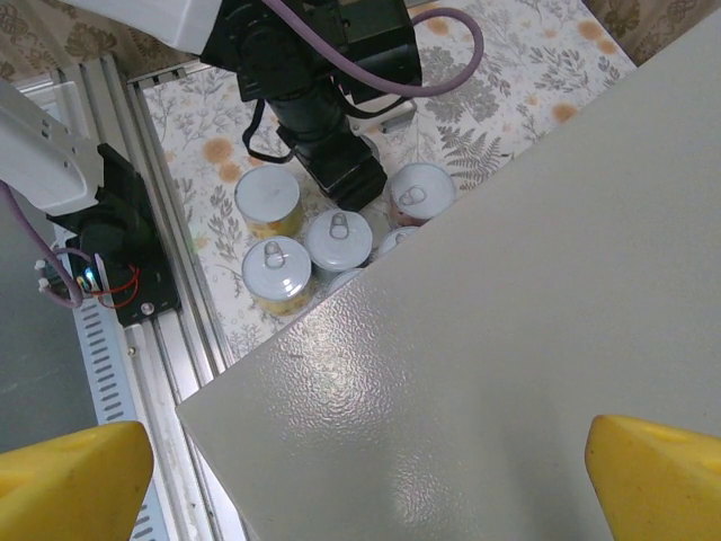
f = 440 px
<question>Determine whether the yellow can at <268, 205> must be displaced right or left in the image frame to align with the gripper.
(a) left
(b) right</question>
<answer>b</answer>
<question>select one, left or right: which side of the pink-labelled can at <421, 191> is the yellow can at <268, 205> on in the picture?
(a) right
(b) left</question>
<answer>b</answer>
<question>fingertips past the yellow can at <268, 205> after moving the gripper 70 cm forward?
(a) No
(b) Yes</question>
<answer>b</answer>
